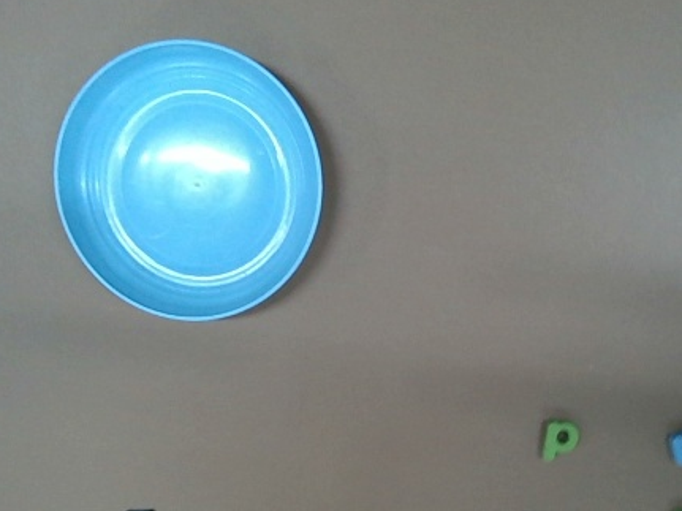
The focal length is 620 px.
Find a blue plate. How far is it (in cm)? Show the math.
Pixel: (190, 170)
Edges: (189, 41), (189, 318)
Span in the image = 318 - 41 = 277 px
Actual span ≈ 19.7 cm
Distance from the camera = focal length · actual span / span in the image = 620 · 19.7 / 277 = 44.1 cm
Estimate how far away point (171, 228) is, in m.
0.465
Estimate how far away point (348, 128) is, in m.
0.451
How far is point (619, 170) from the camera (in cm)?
44.4
